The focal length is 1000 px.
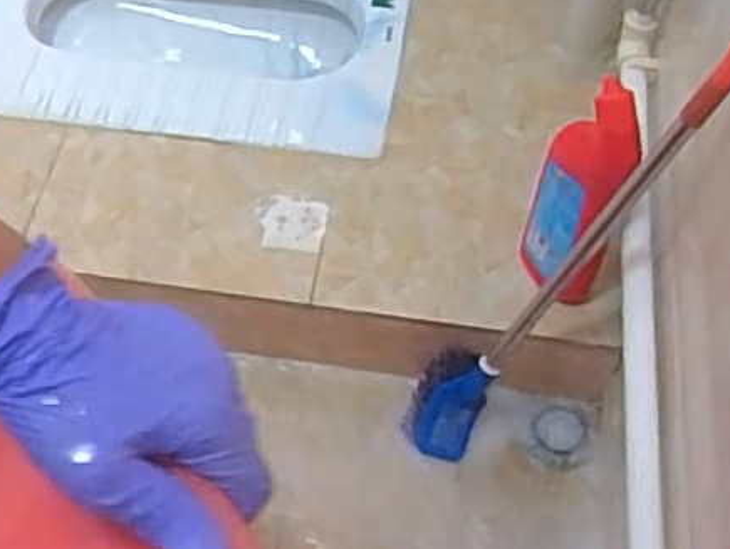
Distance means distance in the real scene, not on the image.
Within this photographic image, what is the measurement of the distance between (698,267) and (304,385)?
399 millimetres

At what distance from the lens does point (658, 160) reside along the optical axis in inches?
28.83

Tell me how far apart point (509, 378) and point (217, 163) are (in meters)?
0.369

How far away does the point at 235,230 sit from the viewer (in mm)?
979

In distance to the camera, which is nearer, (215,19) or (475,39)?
(475,39)

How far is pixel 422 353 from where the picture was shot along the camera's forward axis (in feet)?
3.175

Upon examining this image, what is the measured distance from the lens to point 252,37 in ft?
4.046

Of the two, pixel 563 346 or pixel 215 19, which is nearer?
pixel 563 346

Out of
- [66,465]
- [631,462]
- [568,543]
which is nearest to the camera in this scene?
[66,465]

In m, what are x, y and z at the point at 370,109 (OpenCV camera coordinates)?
(0.005, -0.175, 1.081)

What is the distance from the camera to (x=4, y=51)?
1.113m

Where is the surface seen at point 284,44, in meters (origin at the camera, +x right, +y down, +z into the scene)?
(-0.099, -0.279, 1.227)

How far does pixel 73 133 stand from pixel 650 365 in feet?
2.067

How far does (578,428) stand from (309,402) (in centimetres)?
26.4

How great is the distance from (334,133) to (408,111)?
0.274ft

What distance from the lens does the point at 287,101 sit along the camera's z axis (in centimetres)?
109.6

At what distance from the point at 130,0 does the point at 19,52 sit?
18.6 cm

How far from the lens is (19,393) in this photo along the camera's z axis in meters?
0.319

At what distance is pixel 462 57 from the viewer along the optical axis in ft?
3.711

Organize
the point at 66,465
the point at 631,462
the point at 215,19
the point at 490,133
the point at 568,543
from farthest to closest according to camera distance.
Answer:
the point at 215,19 → the point at 490,133 → the point at 568,543 → the point at 631,462 → the point at 66,465

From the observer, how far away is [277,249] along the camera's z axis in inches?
38.19

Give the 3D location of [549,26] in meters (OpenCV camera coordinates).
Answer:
(0.204, -0.275, 1.136)

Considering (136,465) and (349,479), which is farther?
(349,479)
